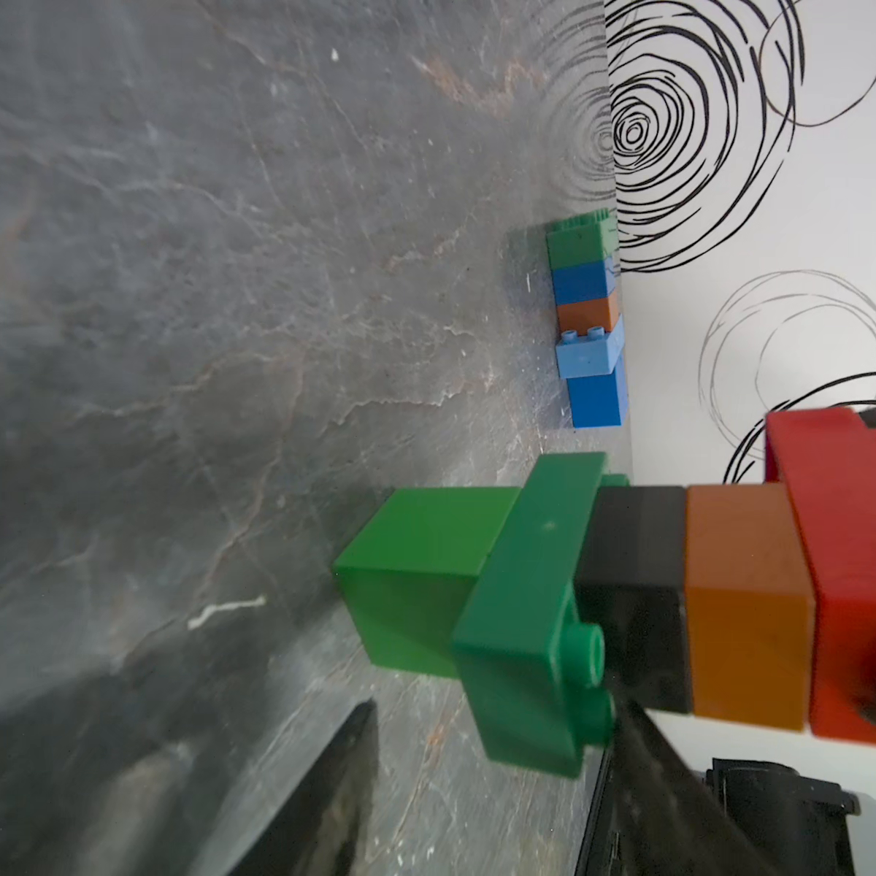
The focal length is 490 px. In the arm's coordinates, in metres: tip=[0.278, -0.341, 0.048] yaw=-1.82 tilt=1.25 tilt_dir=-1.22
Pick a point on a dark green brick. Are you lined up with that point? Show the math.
Dark green brick: pixel (523, 606)
Going straight down, the gripper lands at: (492, 720)
Error right in the picture ≈ -0.007 m (measured parallel to the ground, though from here the point appears right of the landing spot)
Error up in the picture ≈ 0.022 m
Picture right, in the arm's axes = (cos(yaw), sin(yaw)) = (cos(-1.82), sin(-1.82)) = (-0.247, -0.969)
Picture up, in the arm's axes = (-sin(yaw), cos(yaw)) = (0.969, -0.247)
Move = error right · picture right + error up · picture up = -0.007 · (-0.247, -0.969) + 0.022 · (0.969, -0.247) = (0.023, 0.001) m
Target = tip + move = (0.278, -0.341) + (0.023, 0.001) = (0.301, -0.340) m
Distance to move = √(0.023² + 0.001²) = 0.023 m
Lined up (within 0.02 m)? 0.023 ≥ 0.02, so no
